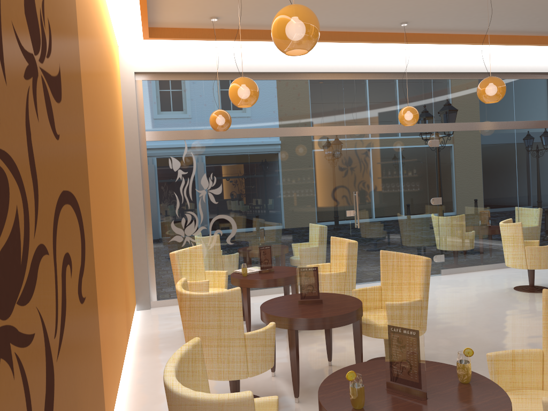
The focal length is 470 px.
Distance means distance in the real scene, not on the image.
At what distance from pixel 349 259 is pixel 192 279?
2000mm

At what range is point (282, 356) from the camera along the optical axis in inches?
187

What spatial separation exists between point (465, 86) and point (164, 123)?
522 cm

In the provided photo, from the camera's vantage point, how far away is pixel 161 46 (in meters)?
7.00

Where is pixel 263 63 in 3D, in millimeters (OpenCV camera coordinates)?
(-162, -2198, 7369)

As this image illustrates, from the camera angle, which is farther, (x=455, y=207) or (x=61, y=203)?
(x=455, y=207)

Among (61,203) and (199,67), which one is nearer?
(61,203)

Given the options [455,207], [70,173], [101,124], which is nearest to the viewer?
[70,173]

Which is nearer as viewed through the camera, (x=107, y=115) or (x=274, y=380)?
(x=274, y=380)

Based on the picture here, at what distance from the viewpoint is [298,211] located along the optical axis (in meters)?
7.64

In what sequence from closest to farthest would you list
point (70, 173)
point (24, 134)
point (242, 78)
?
1. point (24, 134)
2. point (70, 173)
3. point (242, 78)

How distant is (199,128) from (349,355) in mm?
4140

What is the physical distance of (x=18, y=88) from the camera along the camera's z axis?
1.58 meters

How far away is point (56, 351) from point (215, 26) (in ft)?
18.7

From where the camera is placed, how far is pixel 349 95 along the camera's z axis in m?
7.81

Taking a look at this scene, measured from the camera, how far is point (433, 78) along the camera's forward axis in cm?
816

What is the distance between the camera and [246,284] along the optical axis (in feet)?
17.6

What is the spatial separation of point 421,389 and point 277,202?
5478 mm

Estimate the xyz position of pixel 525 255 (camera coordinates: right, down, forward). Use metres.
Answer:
(3.50, 0.70, 6.62)

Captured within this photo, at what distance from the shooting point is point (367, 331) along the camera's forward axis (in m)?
4.13

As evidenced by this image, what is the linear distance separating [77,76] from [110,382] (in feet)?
7.03

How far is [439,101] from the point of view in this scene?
26.9 ft

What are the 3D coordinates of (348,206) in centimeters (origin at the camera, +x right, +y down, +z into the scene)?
(123, 1, 785)
